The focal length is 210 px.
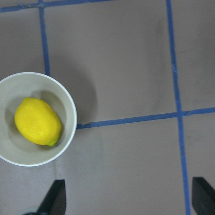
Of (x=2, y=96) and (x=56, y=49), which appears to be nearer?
(x=2, y=96)

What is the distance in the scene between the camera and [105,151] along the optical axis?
0.406m

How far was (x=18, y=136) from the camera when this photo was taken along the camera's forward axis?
383 millimetres

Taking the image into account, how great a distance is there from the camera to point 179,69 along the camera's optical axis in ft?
1.312

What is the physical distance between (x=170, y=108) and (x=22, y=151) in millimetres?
284

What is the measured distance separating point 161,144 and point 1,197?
329 mm

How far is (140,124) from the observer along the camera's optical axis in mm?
404

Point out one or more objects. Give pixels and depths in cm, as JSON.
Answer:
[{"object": "lemon", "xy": [38, 122], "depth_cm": 34.4}]

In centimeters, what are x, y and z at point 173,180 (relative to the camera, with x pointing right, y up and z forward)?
(13.2, -14.6, 40.8)

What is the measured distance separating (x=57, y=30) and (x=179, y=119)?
291 millimetres

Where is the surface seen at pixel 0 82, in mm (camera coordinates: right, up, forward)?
(-167, 39, 329)

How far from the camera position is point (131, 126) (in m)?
0.404

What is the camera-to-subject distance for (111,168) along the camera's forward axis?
407mm

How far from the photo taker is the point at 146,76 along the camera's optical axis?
400mm

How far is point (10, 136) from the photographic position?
14.66 inches

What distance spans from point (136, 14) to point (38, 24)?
18.9cm
